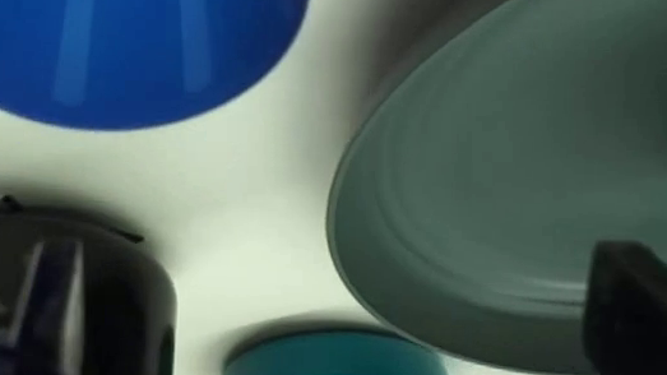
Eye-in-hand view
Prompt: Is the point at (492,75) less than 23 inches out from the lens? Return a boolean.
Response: True

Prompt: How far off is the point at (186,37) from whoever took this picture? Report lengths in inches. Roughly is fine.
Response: 8

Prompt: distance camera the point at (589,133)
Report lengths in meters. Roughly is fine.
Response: 0.34

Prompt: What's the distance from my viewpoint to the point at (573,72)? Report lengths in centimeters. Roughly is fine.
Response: 31

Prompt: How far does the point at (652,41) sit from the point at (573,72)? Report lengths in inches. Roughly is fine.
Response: 1

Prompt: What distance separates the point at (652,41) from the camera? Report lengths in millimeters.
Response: 301

